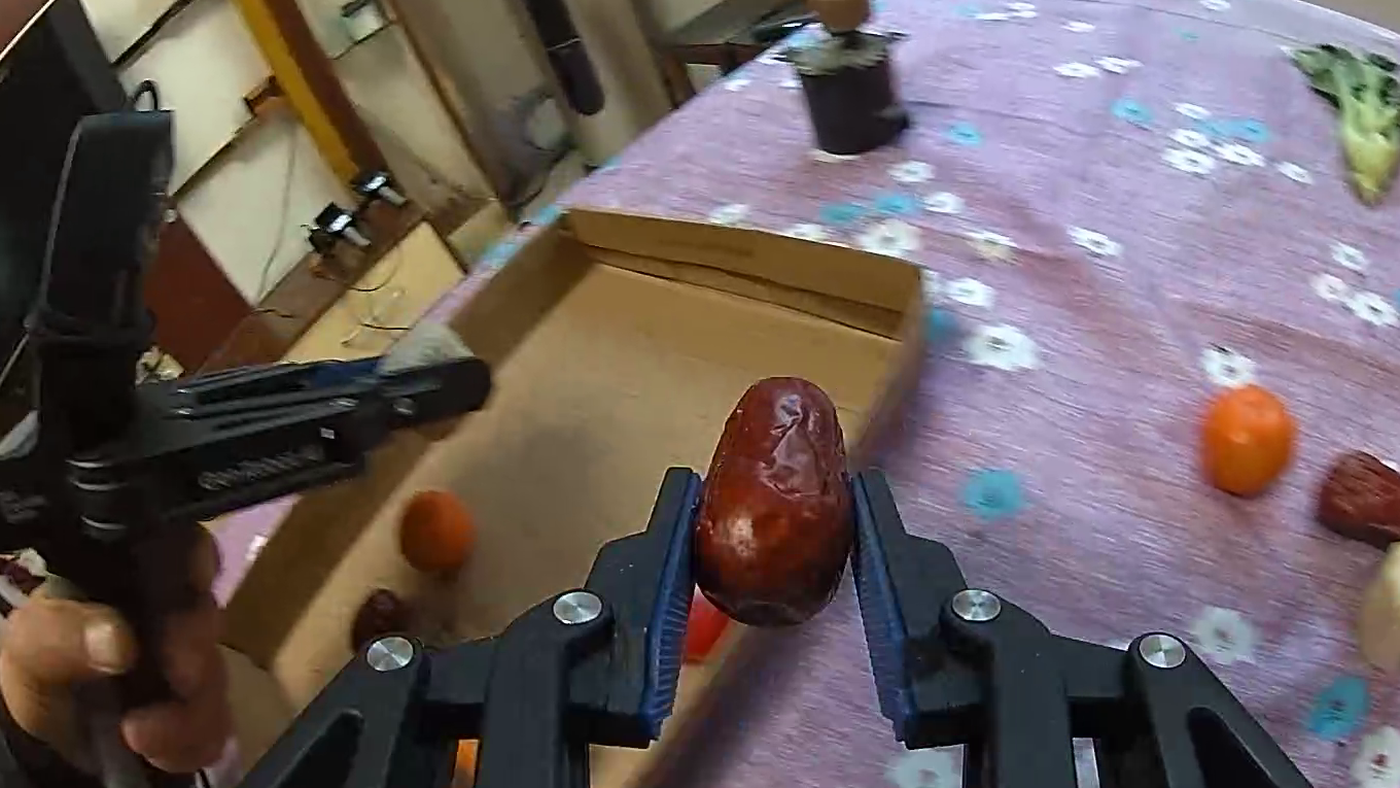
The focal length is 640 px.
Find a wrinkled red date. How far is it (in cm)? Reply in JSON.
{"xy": [773, 518], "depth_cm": 9.4}
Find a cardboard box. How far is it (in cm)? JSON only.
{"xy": [625, 333], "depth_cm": 29.1}
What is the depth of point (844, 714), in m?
0.15
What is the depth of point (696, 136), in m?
0.39
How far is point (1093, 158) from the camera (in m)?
0.29
